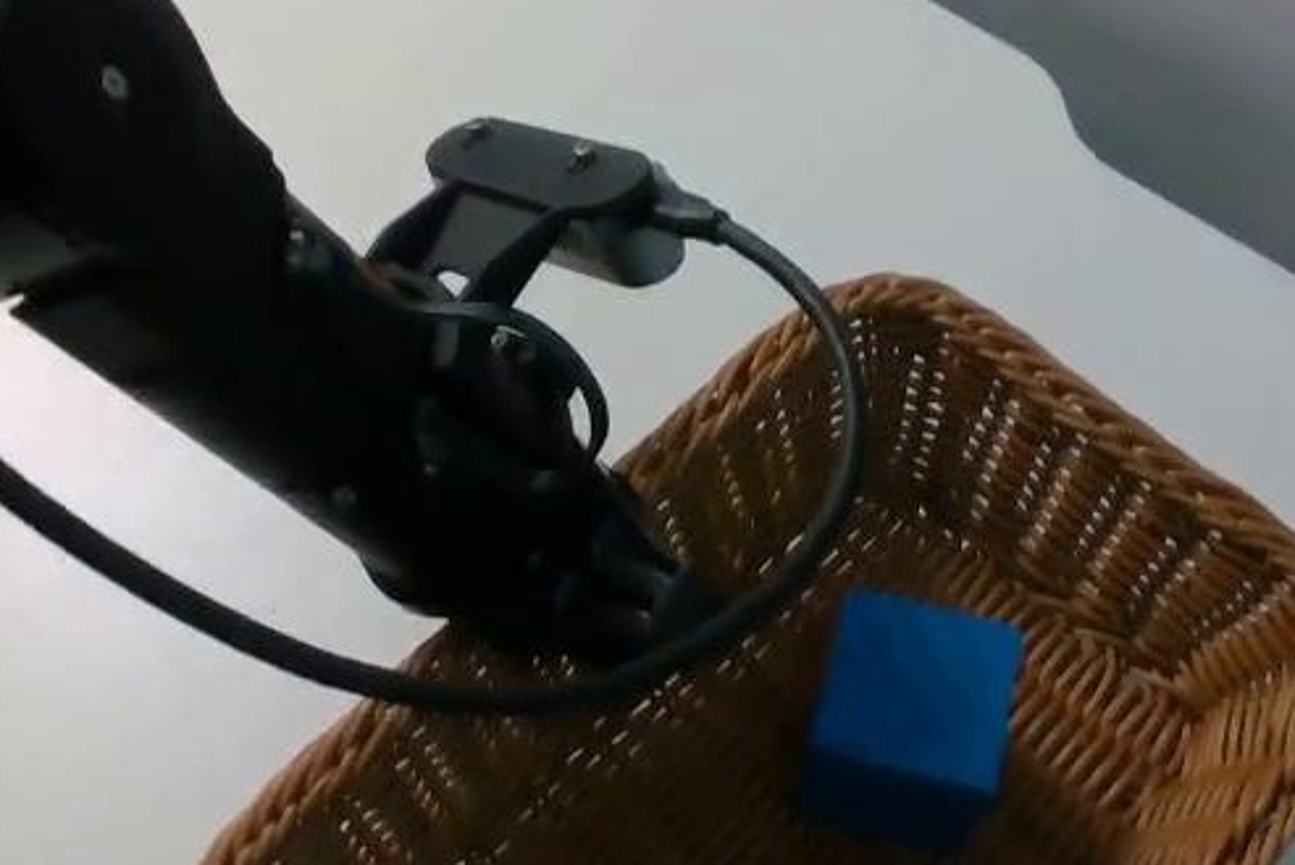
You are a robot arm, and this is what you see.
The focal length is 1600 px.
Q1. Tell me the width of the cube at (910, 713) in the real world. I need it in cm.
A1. Roughly 5.0 centimeters.

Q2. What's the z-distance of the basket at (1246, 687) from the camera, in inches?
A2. The basket at (1246, 687) sits about 18.3 inches away.

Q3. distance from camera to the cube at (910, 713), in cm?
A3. Roughly 42.6 centimeters from the viewpoint.

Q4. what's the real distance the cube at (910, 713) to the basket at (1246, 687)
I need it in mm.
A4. Best guess: 111 millimeters.

